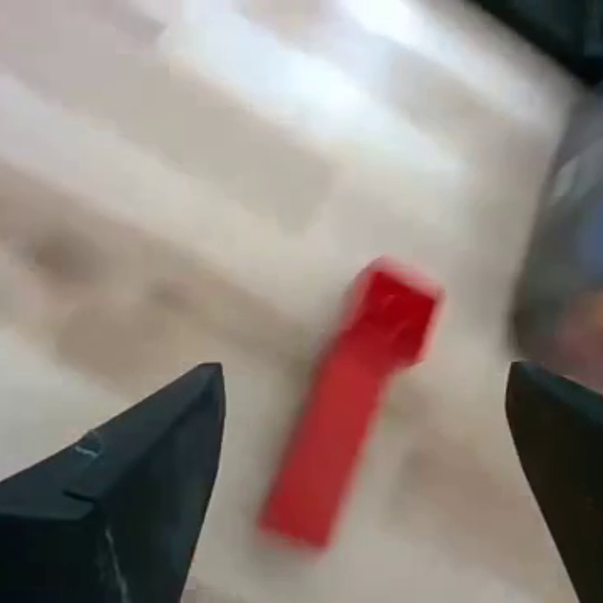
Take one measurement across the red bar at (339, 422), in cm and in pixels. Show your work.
True span: about 10.7 cm
Edge pixels: (285, 538), (410, 271)
Span in the image = sqrt((410 - 285)^2 + (538 - 271)^2) = 295 px
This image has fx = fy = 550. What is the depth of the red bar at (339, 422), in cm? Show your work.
Distance = focal length * true span / span in the image = 550 * 10.7 / 295 = 19.9 cm
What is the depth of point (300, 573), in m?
0.195
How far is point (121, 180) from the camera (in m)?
0.215
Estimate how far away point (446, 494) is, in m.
0.220
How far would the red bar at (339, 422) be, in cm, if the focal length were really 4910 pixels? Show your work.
Distance = focal length * true span / span in the image = 4910 * 10.7 / 295 = 178.1 cm
